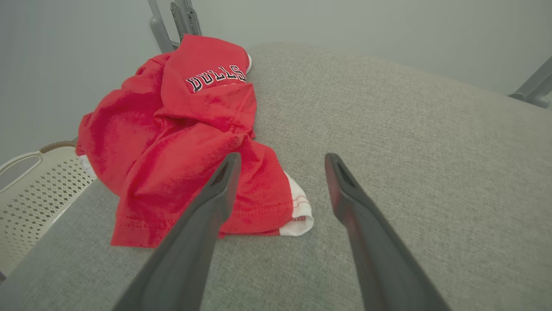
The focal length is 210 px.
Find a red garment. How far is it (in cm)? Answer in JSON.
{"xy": [161, 131], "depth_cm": 18.7}
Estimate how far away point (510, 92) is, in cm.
48.1
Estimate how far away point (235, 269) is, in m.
0.136
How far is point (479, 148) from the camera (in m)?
0.190
